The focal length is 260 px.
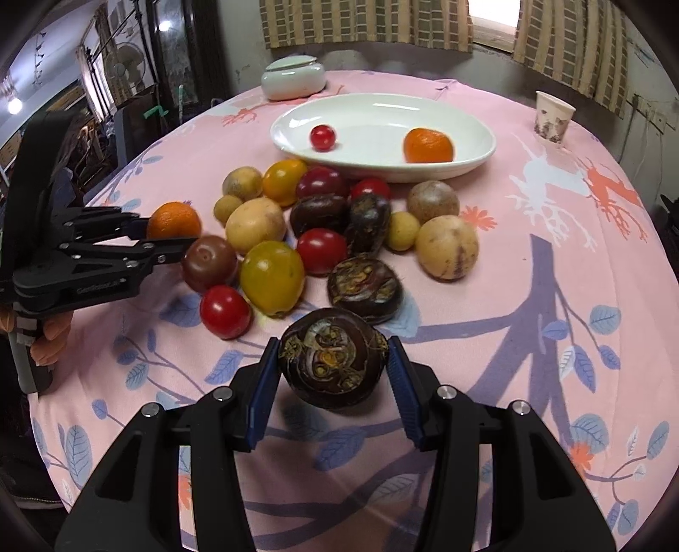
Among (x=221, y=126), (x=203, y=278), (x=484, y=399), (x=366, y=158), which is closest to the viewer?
(x=484, y=399)

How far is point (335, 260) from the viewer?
0.159m

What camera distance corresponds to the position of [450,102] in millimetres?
356

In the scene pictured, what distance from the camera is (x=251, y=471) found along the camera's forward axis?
9.9 centimetres

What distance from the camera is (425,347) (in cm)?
13.5

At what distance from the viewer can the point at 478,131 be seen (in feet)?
0.798

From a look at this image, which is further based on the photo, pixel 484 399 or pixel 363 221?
pixel 363 221

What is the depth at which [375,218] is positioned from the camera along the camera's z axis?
148 mm

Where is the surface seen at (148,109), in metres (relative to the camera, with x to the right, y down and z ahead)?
(-1.292, -1.154, 1.155)

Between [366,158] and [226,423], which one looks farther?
[366,158]

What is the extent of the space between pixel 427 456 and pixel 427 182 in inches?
6.96

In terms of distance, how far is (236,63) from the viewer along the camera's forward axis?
1.051 metres

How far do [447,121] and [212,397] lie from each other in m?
0.378

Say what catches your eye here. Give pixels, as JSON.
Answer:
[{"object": "dark water chestnut", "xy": [333, 358]}]

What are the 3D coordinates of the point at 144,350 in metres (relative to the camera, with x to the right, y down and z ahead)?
(-0.136, 0.051, 0.143)

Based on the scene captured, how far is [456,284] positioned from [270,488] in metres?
0.160

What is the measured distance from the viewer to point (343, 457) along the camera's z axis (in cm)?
10.4

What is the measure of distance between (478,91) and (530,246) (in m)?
0.506
